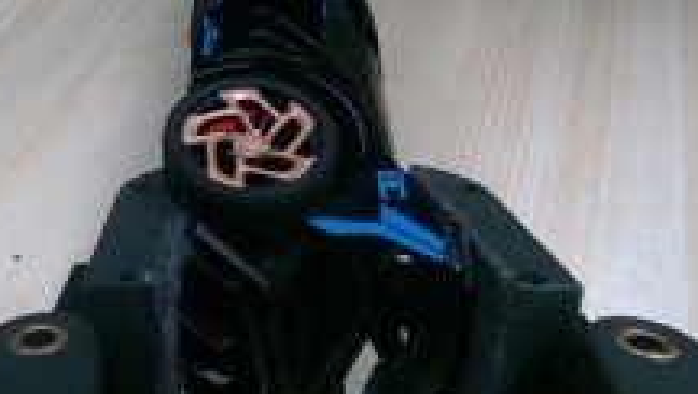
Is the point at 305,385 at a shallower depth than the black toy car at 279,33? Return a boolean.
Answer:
True
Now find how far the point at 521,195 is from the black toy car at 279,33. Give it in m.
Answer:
Approx. 0.092m
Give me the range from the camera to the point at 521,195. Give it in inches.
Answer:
Approx. 7.0in
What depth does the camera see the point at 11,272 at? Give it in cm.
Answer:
Approx. 14.4cm
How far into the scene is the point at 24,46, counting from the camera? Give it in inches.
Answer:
Approx. 7.4in
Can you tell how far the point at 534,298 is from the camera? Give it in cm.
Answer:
Approx. 6.9cm
